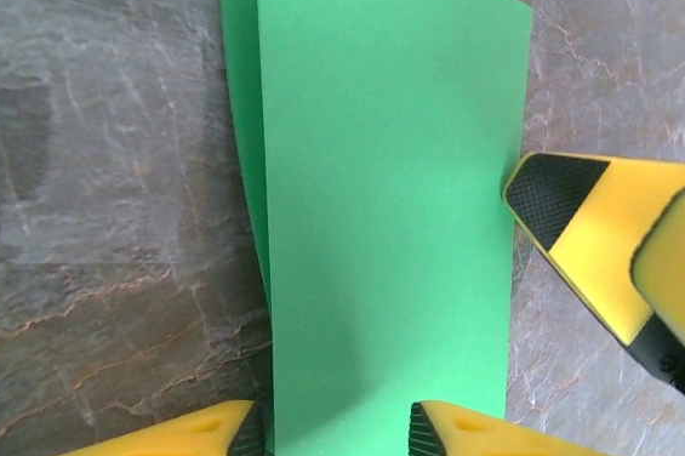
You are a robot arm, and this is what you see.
Query: From the end effector's own viewpoint, up or down to point at the green paper at (x=384, y=220)?
Result: up
